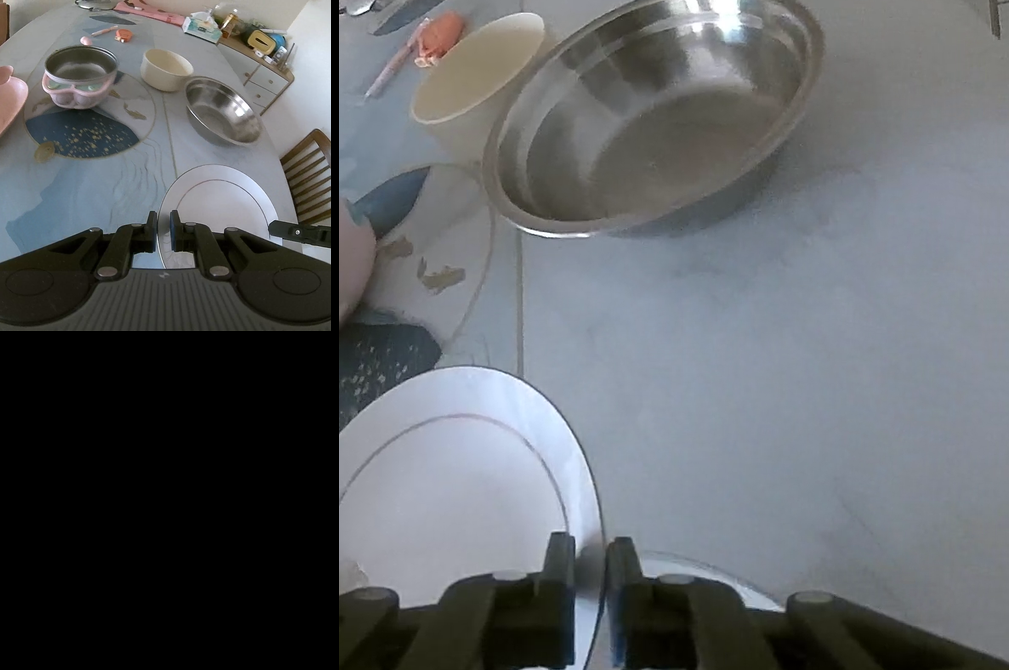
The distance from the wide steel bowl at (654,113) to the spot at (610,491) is 23.3 cm.
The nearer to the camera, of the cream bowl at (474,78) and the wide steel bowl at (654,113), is the wide steel bowl.
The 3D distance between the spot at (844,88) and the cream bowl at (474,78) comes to 26.8 cm.
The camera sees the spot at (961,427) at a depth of 22.2 cm.
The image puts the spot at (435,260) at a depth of 39.9 cm.
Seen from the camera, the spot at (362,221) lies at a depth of 40.5 cm.
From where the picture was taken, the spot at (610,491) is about 26.6 cm away.
